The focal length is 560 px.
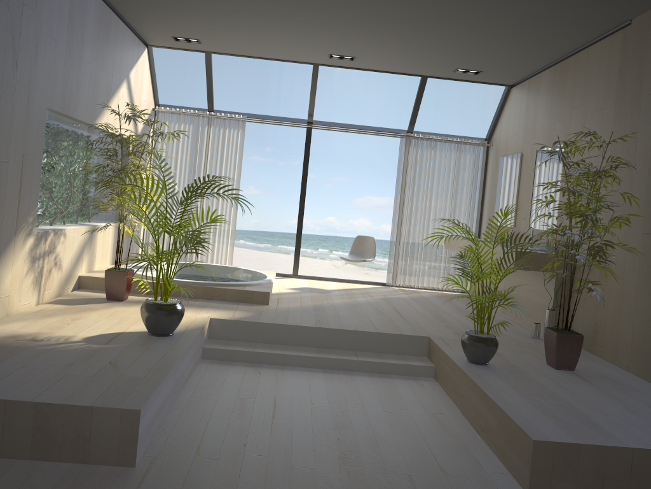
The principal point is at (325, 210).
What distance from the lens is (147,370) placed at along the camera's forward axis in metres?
3.13

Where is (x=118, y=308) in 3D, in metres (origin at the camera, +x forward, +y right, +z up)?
(4.65, -1.71, -0.81)

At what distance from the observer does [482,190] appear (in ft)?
25.5

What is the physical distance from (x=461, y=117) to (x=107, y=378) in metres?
16.0

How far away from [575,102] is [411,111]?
12555 mm

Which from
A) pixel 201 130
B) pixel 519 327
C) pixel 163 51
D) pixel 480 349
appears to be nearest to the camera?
pixel 480 349

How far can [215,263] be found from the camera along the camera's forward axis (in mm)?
7516

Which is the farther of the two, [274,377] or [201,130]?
[201,130]

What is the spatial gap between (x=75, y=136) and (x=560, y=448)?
4517mm

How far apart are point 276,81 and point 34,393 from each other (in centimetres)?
1591

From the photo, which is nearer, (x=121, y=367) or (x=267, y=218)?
(x=121, y=367)

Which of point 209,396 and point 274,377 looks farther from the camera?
point 274,377

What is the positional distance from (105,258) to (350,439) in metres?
3.95

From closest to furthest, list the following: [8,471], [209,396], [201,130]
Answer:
[8,471] < [209,396] < [201,130]

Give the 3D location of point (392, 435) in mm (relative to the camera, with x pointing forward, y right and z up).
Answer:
(3216, 383, -1285)

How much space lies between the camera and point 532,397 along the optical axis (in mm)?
3317

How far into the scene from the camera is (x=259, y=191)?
17726mm

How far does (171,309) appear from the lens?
3.84 m

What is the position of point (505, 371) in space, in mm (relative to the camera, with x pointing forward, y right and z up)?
(3846, 1227, -1098)

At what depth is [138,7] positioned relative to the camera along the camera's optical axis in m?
5.48

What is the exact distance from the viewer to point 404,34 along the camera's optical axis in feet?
18.1

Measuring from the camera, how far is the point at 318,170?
17.9 m

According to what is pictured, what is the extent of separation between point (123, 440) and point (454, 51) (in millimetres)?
4891
